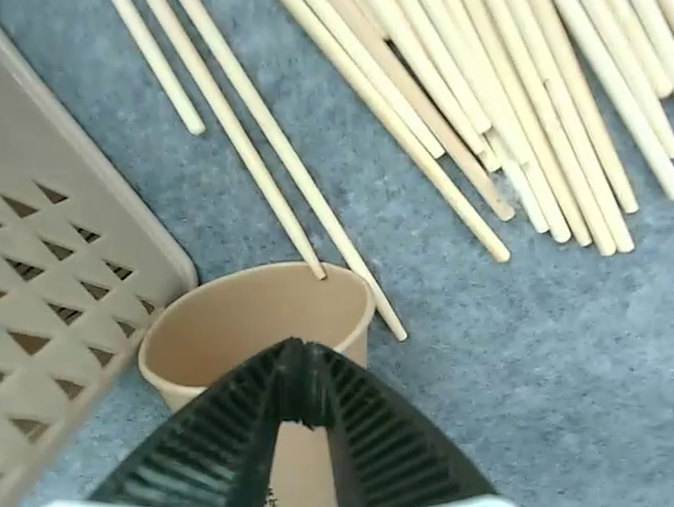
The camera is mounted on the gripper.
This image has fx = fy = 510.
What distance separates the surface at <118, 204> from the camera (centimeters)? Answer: 19.4 cm.
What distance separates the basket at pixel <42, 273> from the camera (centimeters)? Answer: 15.1 cm.
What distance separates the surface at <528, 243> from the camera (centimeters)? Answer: 19.2 cm.
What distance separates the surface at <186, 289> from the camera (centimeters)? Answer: 20.2 cm.
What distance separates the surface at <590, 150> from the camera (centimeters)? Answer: 17.3 cm.
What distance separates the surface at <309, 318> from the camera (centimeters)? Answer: 20.6 cm.
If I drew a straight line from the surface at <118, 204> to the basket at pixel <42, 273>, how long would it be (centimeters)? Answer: 4.9 cm.
